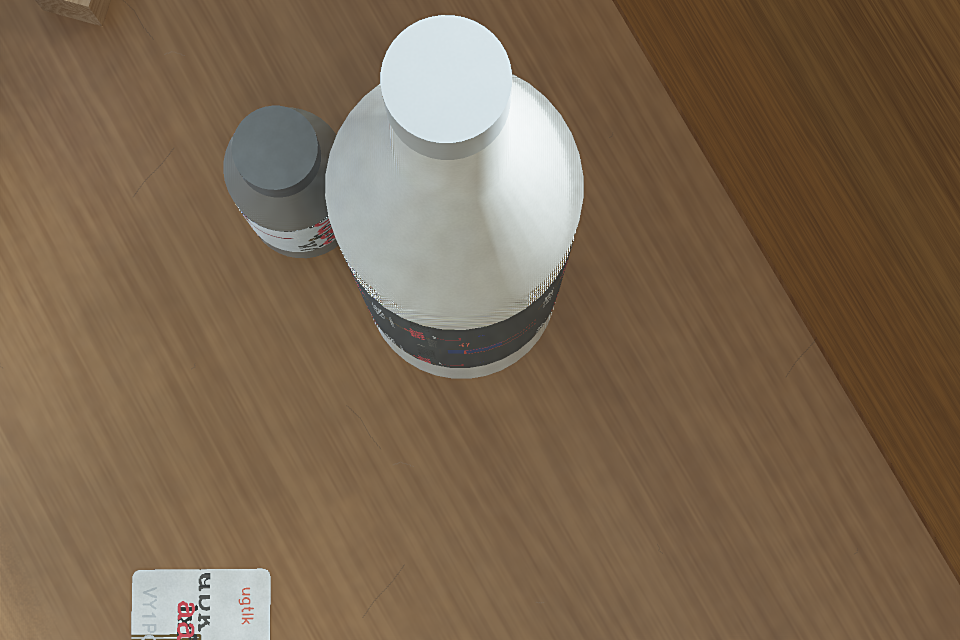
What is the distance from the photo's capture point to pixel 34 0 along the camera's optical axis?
707mm

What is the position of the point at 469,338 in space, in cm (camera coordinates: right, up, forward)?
(-0.3, -0.6, 55.9)

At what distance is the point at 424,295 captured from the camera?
19.45 inches

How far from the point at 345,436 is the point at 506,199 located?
0.792 ft

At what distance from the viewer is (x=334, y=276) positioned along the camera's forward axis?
0.69 m

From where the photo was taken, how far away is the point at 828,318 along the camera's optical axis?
0.86 m

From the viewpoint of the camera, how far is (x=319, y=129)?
62.1 centimetres

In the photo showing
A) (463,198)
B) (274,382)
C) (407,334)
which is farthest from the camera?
(274,382)

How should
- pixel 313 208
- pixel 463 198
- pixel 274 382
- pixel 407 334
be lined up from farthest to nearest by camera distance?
1. pixel 274 382
2. pixel 313 208
3. pixel 407 334
4. pixel 463 198

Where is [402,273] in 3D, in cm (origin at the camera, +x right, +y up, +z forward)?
(-2.2, 1.3, 48.8)

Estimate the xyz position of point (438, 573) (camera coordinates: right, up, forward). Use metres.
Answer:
(-0.016, -0.099, 0.675)

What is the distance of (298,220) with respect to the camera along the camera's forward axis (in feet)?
2.04

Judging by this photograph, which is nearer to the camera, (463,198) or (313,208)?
(463,198)

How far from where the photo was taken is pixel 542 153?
47.7 centimetres

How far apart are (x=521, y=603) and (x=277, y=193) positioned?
0.19 m

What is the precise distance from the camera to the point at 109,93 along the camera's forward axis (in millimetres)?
701

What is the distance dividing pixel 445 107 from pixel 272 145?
218mm

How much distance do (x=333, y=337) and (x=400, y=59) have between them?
30.5 cm

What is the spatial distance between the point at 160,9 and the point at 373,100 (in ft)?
0.79

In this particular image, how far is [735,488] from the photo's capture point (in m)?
0.68

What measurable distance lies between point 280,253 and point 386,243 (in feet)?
0.71

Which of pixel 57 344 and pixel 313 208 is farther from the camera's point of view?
pixel 57 344
